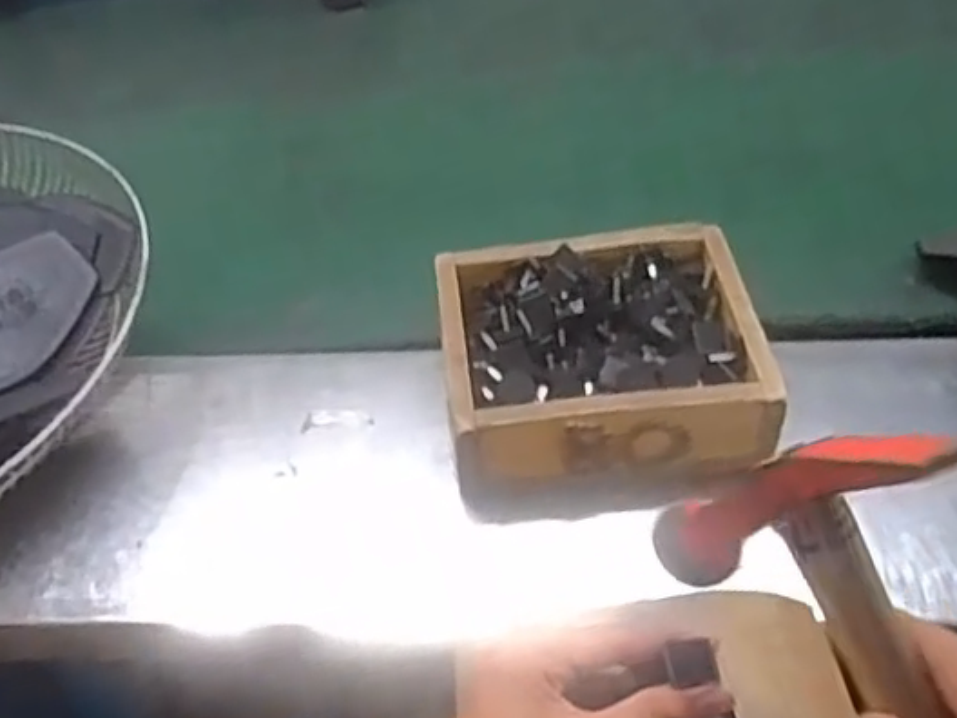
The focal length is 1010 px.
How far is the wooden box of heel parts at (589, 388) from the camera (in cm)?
60.7
